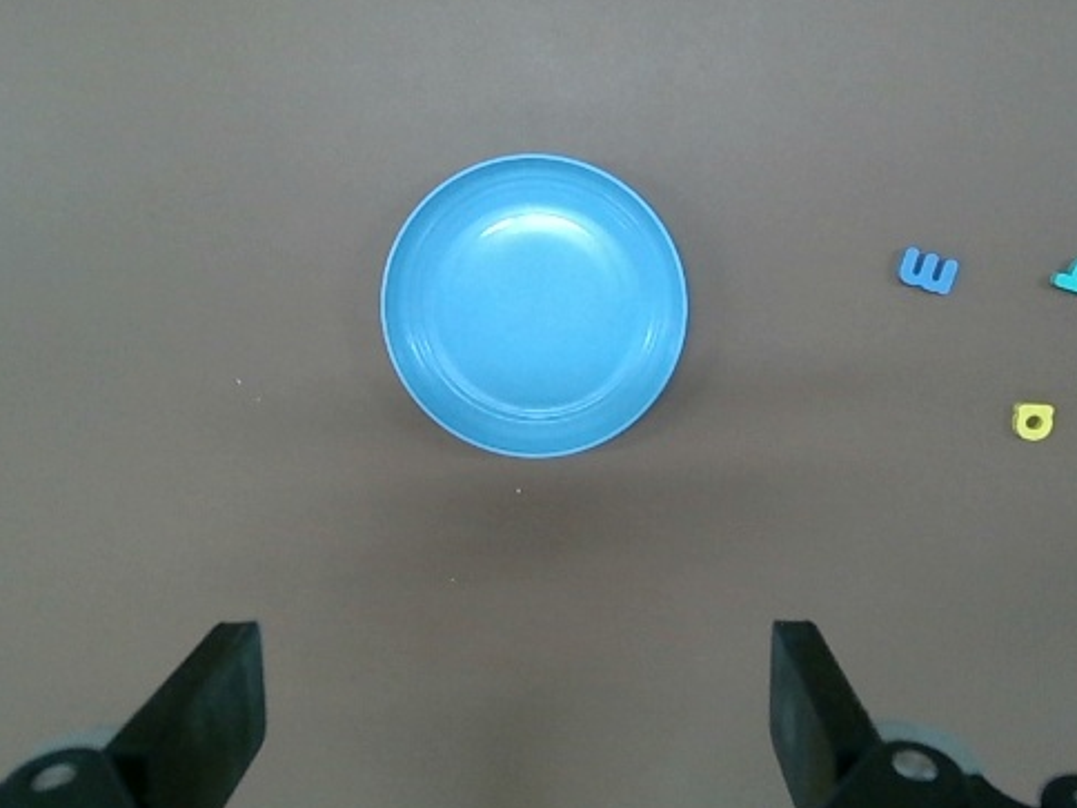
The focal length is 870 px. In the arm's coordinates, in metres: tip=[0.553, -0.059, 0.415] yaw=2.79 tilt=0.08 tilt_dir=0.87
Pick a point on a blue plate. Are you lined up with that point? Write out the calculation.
Blue plate: at (535, 308)
Where the gripper would land: (575, 307)
Offset right in the image: about -0.027 m
Offset up in the image: about 0.000 m
Image right, in the arm's axes = (cos(yaw), sin(yaw)) = (cos(2.79), sin(2.79)) = (-0.939, 0.344)
Image up, in the arm's axes = (-sin(yaw), cos(yaw)) = (-0.344, -0.939)
Move = offset right * image right + offset up * image up = -0.027 * (-0.939, 0.344) + 0.000 * (-0.344, -0.939) = (0.025, -0.009) m
Target = tip + move = (0.553, -0.059) + (0.025, -0.009) = (0.578, -0.068) m
Length of the move = sqrt(0.025^2 + (-0.009)^2) = 0.027 m
Lined up (within 0.02 m)? 0.027 >= 0.02, so no
